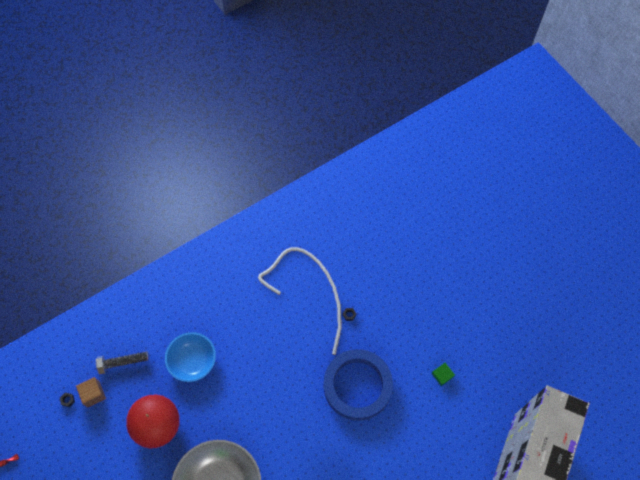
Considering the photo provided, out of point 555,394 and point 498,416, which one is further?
point 498,416

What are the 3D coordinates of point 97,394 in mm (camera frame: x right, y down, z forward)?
(-336, 234, 1157)

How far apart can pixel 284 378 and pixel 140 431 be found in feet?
0.762

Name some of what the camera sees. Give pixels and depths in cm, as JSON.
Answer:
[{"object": "bowl", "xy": [190, 357], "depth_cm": 120.8}]

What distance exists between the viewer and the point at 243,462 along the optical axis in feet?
3.709

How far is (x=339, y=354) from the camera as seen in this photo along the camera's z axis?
3.898 feet

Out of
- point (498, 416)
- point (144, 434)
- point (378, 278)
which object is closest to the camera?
point (144, 434)

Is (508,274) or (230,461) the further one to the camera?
(508,274)

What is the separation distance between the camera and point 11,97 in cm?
216.8

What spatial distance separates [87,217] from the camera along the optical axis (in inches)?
79.14

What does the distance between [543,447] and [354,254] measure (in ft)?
1.492

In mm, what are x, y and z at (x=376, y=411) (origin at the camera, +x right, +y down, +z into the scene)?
(85, 258, 1151)

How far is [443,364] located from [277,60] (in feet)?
4.228

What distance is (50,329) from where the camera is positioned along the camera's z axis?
4.042ft

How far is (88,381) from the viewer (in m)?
1.166

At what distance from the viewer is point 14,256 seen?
1.965m

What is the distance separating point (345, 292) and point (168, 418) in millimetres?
346

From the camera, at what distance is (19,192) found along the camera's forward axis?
6.699 feet
